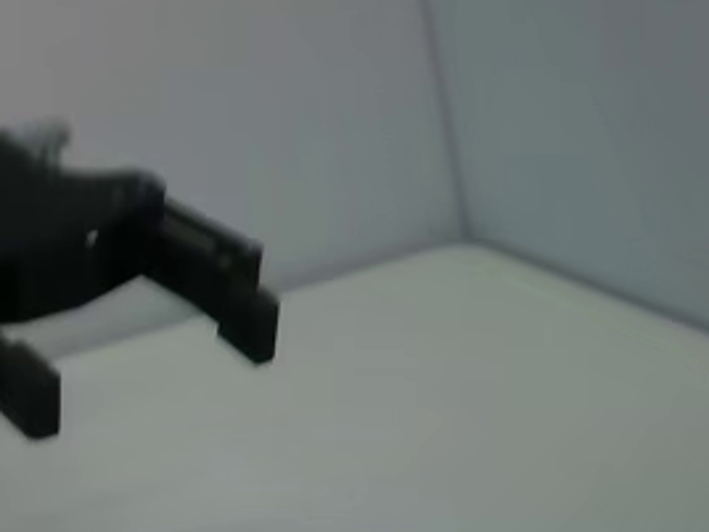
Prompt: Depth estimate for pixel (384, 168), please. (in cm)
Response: 100.5

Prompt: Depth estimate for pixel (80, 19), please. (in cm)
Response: 92.2

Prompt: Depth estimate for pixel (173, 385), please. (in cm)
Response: 85.1

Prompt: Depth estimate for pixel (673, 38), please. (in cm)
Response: 75.3

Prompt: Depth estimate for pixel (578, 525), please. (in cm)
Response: 61.6

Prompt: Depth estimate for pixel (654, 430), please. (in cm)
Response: 68.9

